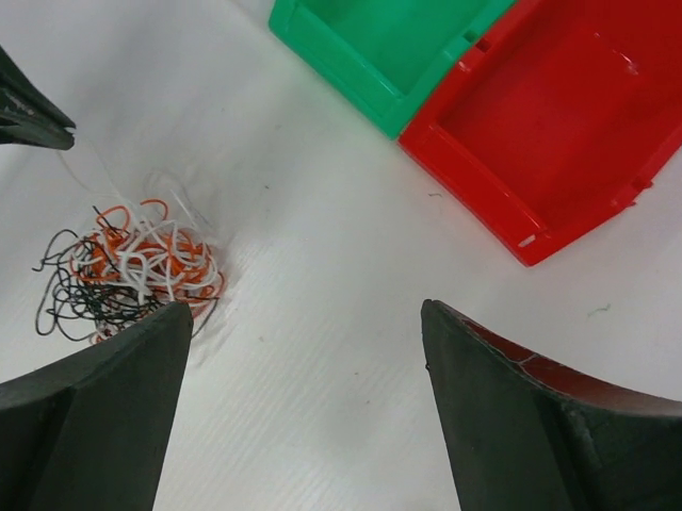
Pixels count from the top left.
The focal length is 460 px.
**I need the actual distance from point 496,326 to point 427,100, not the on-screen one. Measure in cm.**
The distance is about 15.8 centimetres.

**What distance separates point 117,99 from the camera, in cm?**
Looks like 33.7 centimetres.

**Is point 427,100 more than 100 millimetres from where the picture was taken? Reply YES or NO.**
YES

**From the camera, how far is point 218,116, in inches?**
The camera is 13.3 inches from point 218,116.

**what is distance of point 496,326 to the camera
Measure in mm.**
Point 496,326 sits about 325 millimetres away.

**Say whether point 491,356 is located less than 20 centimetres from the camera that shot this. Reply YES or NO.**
YES

